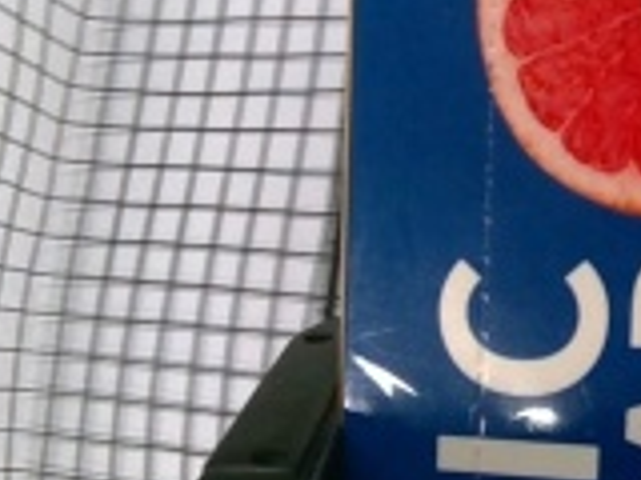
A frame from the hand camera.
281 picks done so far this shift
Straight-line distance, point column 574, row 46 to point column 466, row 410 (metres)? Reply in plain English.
The vector from point column 574, row 46 to point column 466, row 410 has a length of 0.03 meters.
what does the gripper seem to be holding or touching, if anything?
looks like a blue box
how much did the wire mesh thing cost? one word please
unknown
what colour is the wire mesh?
dark grey
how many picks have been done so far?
281 picks
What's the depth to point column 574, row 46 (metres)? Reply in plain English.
Along the camera's viewing axis, point column 574, row 46 is 0.06 meters out.
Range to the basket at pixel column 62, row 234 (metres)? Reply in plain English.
In camera coordinates, the basket at pixel column 62, row 234 has a depth of 0.33 meters.
